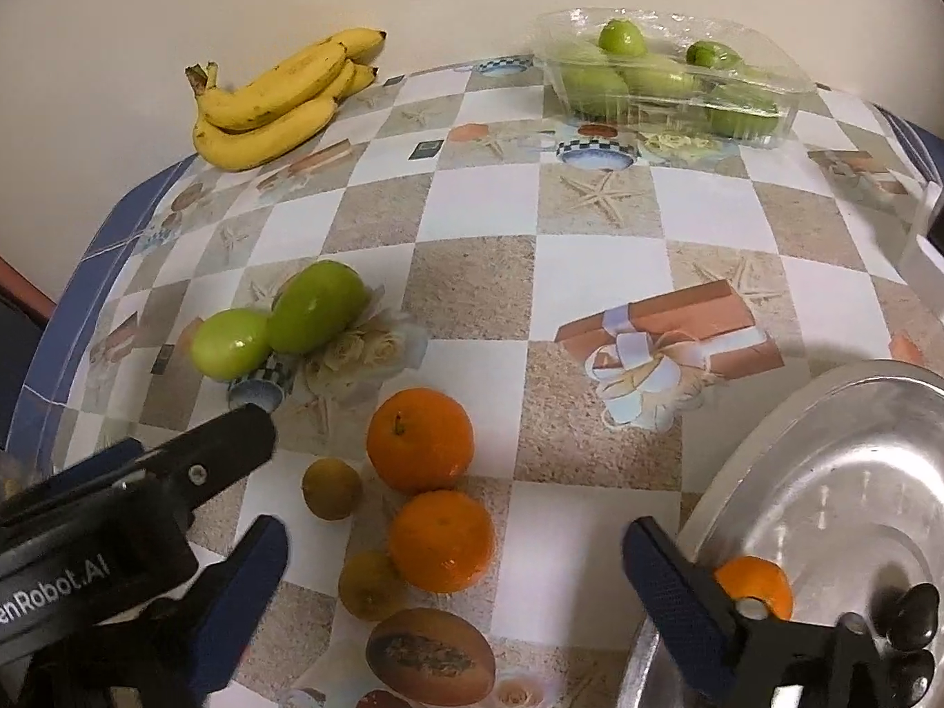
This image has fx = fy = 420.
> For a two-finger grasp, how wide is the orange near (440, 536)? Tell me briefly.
1.4 inches
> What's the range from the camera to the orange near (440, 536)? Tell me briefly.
The camera is 5.1 inches from the orange near (440, 536).
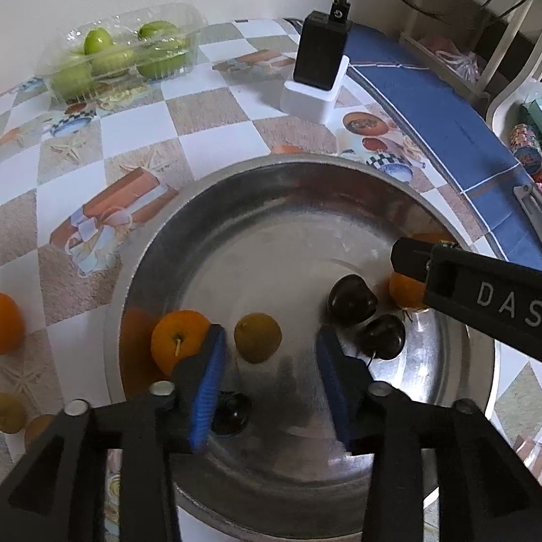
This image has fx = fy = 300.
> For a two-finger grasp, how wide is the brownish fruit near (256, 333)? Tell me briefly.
1.0 inches
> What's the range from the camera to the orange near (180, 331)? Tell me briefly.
The camera is 5.3 inches from the orange near (180, 331).
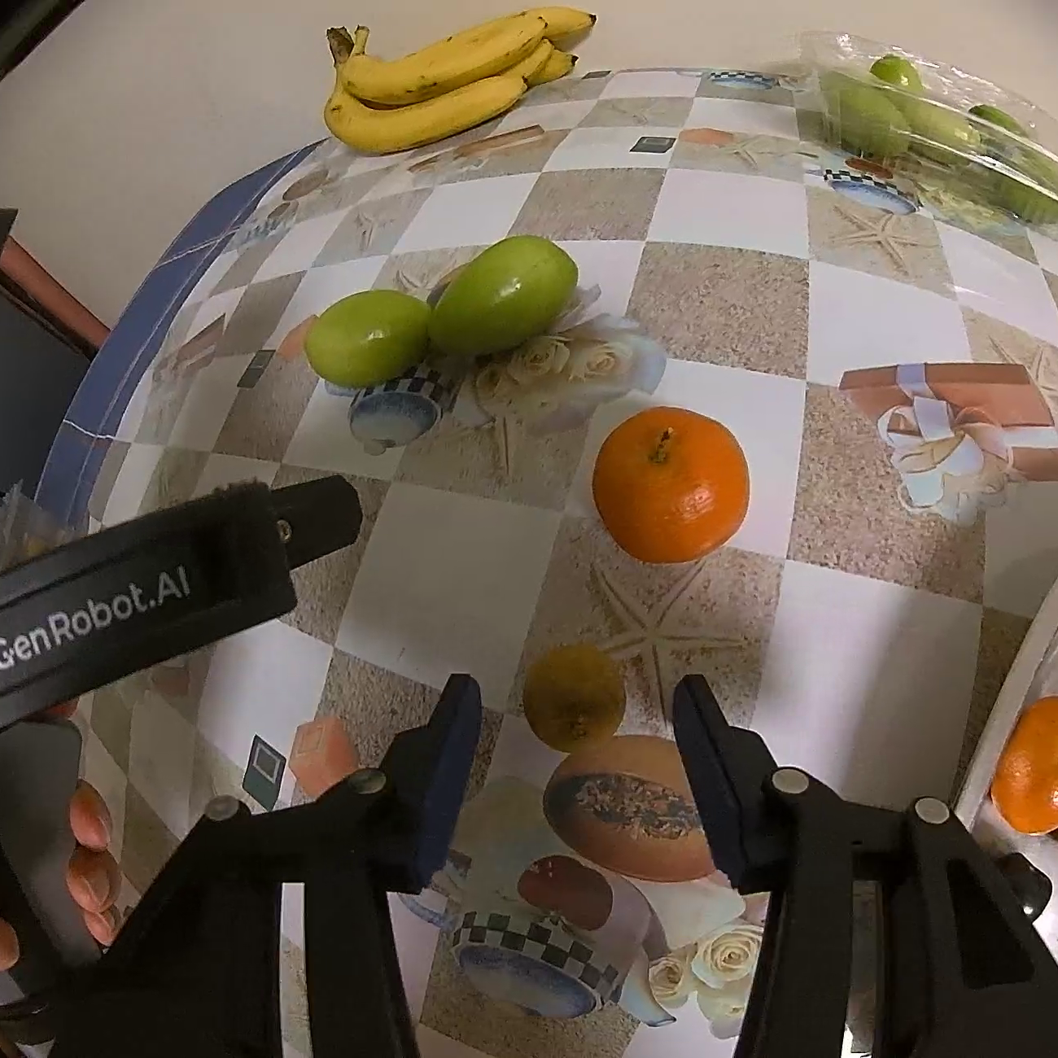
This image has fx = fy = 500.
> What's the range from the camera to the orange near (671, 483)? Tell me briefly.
The camera is 4.3 inches from the orange near (671, 483).
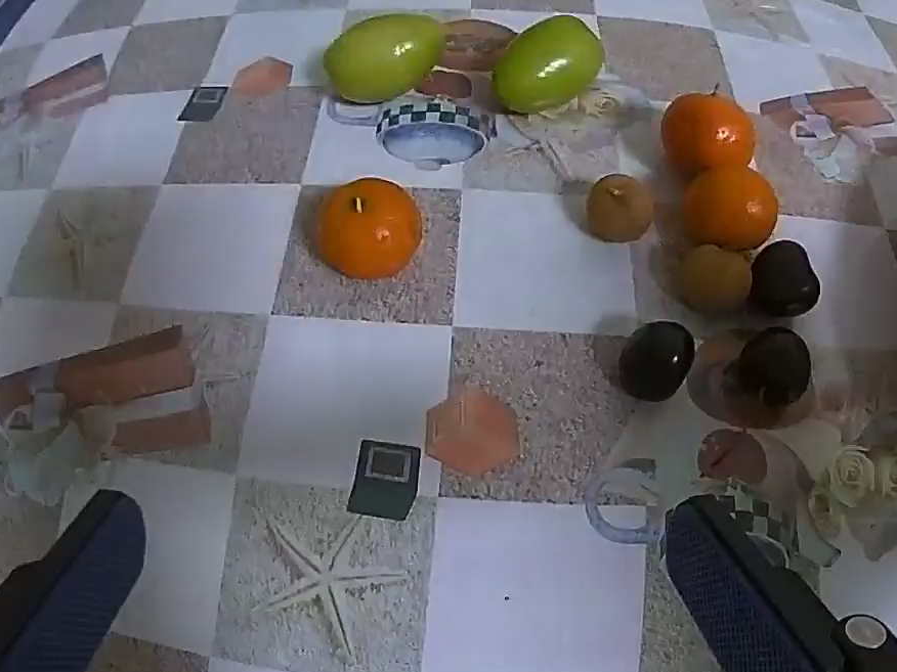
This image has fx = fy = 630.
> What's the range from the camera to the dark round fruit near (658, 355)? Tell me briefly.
The camera is 7.3 inches from the dark round fruit near (658, 355).
